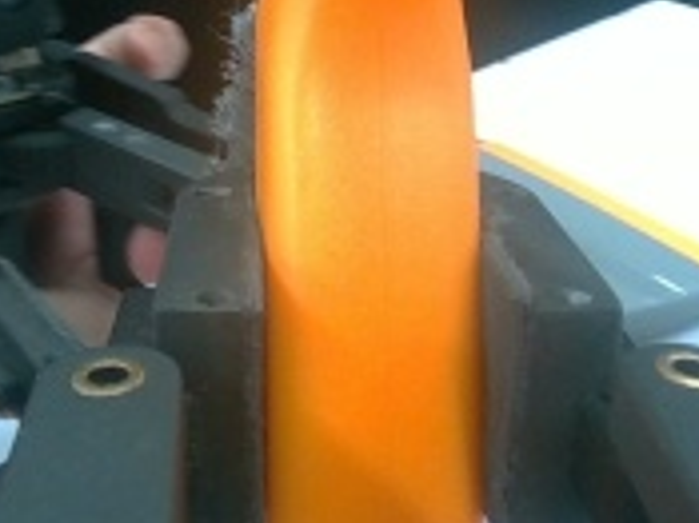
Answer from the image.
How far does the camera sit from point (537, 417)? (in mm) 81 millimetres
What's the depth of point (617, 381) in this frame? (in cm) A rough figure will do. 8 centimetres
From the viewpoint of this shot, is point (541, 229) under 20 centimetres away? yes
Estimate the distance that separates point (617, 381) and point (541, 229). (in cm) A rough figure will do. 2 centimetres
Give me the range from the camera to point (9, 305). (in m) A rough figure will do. 0.15 metres
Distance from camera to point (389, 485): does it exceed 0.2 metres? no
